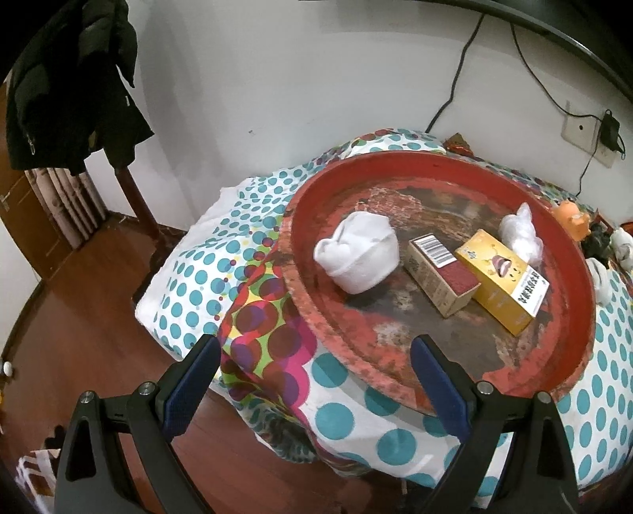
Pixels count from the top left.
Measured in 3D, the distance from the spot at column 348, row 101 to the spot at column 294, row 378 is 51 centimetres.
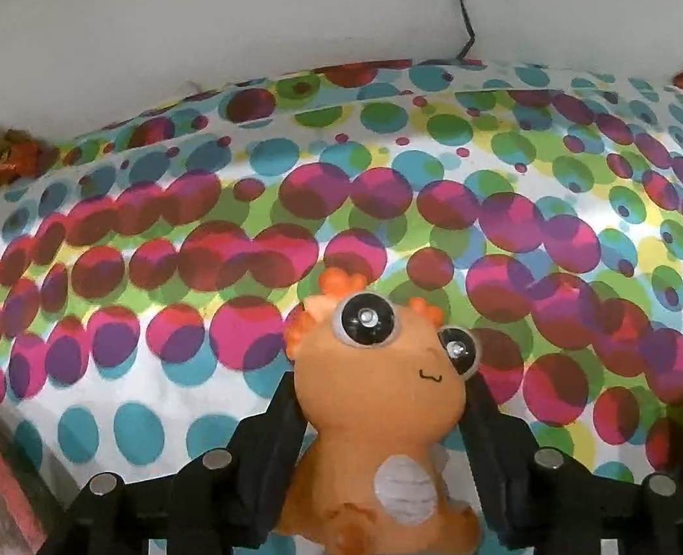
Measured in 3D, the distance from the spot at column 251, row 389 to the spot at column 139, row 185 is 12 centimetres.
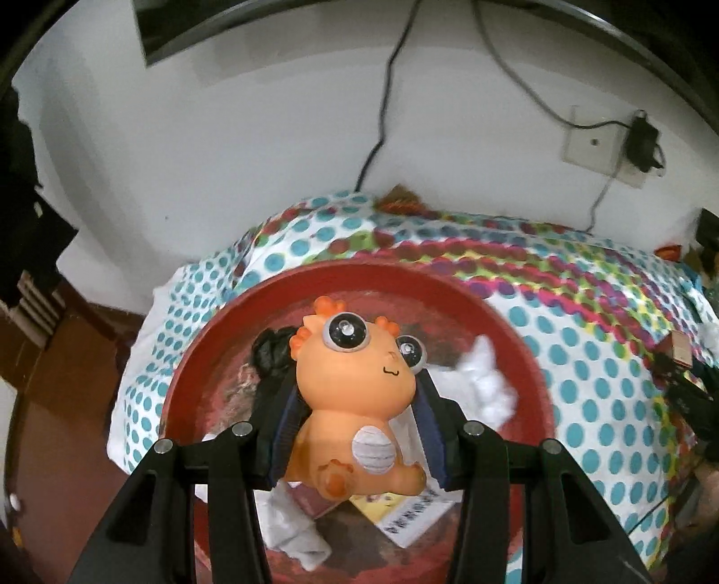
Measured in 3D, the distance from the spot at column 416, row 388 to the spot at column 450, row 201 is 35 centimetres.
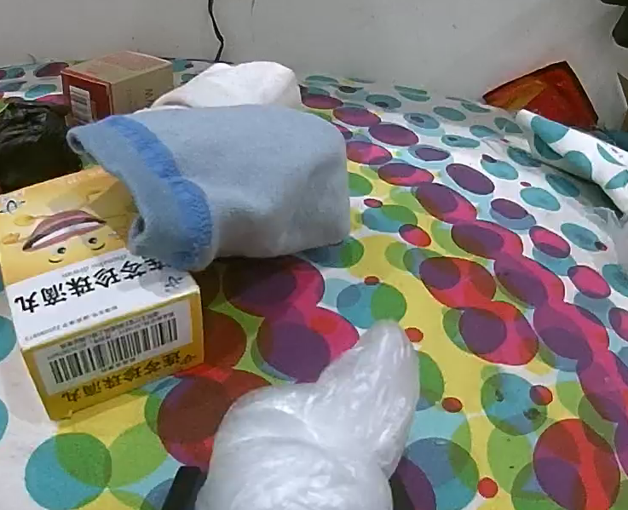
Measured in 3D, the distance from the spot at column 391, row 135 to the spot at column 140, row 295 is 21 centimetres.
